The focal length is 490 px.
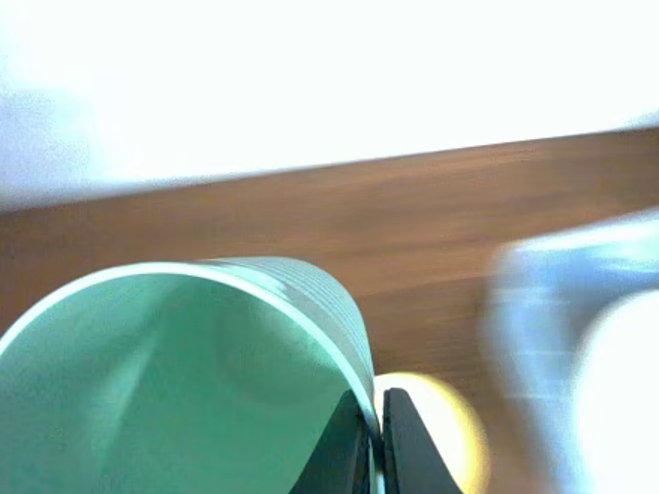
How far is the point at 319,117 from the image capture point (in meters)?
0.448

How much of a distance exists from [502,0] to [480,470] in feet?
1.219

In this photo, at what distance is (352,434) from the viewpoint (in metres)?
0.073

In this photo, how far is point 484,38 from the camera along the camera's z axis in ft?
1.241

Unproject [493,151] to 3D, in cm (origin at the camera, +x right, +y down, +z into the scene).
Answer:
(17.9, -10.4, 51.3)

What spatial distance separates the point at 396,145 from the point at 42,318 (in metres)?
0.441

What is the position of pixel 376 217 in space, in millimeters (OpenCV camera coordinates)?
(49, -30, 490)

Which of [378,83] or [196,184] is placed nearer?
[378,83]

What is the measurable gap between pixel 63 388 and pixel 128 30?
305mm

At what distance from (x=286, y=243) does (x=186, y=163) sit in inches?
4.86

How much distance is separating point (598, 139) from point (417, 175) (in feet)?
0.696

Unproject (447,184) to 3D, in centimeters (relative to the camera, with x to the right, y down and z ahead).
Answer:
(12.4, -6.5, 50.1)

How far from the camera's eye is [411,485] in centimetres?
5.9

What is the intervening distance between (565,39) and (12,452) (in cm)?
44.3

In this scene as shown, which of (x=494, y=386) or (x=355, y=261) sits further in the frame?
(x=355, y=261)

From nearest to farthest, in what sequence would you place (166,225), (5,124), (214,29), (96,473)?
1. (96,473)
2. (214,29)
3. (5,124)
4. (166,225)

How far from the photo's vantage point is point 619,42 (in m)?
0.396

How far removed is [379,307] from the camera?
1.486ft

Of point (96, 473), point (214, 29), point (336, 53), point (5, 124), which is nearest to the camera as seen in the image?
point (96, 473)

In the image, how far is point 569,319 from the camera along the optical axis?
0.372 meters

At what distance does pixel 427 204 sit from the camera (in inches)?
19.38

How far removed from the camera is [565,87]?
44.4cm

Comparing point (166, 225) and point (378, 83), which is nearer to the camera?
point (378, 83)
